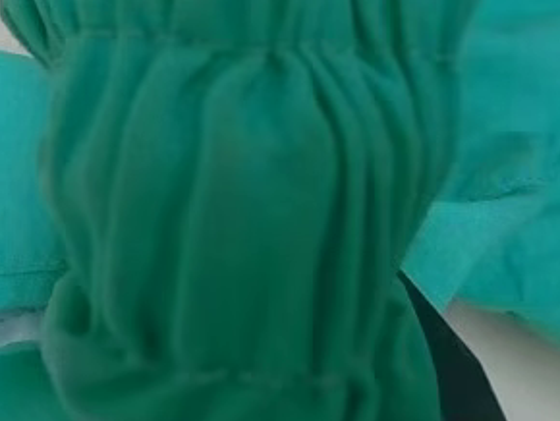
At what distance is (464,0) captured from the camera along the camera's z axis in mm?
60

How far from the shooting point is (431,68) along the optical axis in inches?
2.39

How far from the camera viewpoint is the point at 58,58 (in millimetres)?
61

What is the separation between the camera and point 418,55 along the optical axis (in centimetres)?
6.0

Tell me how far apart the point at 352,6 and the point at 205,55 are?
0.040 ft

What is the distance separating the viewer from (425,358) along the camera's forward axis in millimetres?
68

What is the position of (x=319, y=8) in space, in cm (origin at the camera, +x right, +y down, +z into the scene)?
(0.3, -1.6, 5.9)

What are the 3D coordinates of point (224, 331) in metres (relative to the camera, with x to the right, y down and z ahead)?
(-0.004, 0.009, 0.059)

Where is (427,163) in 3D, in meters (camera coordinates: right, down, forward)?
(0.012, -0.004, 0.062)

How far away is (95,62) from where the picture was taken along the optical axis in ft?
0.19

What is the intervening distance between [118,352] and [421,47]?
0.111 ft

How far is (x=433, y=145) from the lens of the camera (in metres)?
0.06

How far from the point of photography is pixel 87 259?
2.40 inches

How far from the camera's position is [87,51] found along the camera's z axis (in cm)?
5.8
